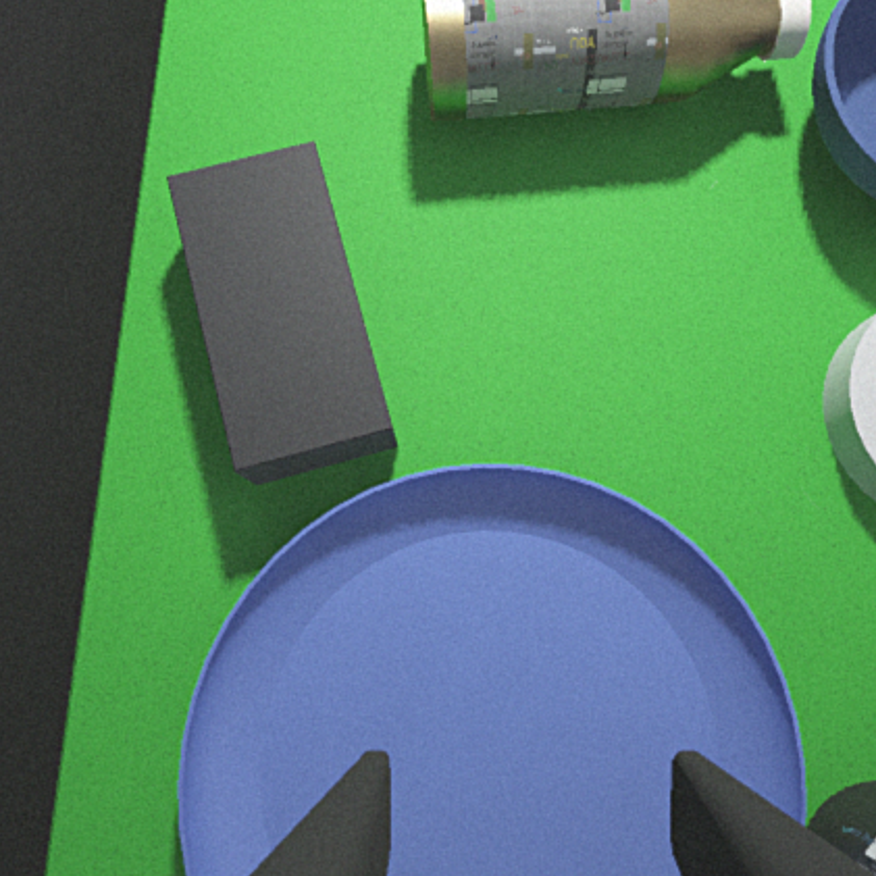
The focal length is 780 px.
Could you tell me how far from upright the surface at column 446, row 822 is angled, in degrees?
90
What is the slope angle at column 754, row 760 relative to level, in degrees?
28
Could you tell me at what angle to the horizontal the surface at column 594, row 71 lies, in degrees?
64
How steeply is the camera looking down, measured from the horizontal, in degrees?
79
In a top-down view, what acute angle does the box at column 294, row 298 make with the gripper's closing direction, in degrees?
74
